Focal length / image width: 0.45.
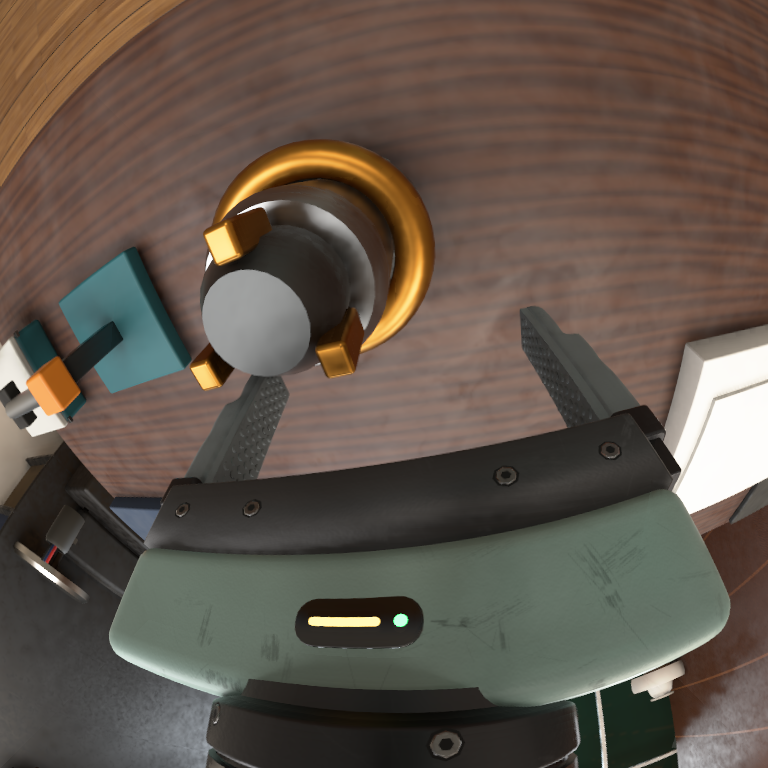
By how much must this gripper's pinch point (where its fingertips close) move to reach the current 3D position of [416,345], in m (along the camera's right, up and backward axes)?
(0.020, 0.017, -0.125)

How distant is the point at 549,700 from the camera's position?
27mm

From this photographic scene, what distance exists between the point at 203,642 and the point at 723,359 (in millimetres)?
397

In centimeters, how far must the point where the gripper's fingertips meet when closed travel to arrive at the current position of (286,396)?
5.6

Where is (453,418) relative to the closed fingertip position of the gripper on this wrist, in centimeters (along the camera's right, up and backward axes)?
(5.9, -4.6, -16.6)

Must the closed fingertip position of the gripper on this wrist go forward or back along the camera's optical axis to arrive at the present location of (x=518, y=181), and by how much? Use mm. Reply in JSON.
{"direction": "forward", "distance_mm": 44}

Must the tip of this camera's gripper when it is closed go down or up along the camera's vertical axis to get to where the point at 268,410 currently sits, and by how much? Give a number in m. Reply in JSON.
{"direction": "down", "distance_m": 0.025}

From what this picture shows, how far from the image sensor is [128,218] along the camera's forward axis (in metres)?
0.217

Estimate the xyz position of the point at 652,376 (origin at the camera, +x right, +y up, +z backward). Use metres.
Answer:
(0.267, 0.007, -0.275)

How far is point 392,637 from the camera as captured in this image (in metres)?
0.038

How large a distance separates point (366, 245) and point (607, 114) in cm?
21.3

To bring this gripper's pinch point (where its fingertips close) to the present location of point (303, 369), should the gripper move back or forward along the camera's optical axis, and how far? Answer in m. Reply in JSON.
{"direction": "back", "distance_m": 0.023}

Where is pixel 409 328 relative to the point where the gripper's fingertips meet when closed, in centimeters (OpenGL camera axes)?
(1.4, 3.0, -11.6)

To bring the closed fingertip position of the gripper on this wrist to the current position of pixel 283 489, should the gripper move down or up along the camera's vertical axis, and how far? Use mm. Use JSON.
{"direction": "down", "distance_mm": 35}

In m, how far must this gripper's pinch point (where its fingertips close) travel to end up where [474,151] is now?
0.153

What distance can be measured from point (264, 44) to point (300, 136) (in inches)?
3.16

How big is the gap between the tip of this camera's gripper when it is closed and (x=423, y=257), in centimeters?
5.7

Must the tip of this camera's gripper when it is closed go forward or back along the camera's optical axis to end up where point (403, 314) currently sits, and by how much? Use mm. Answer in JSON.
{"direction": "forward", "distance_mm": 38}

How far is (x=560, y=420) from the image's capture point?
0.313 metres

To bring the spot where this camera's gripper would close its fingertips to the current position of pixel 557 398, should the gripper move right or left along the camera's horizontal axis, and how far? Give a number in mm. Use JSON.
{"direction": "right", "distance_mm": 54}
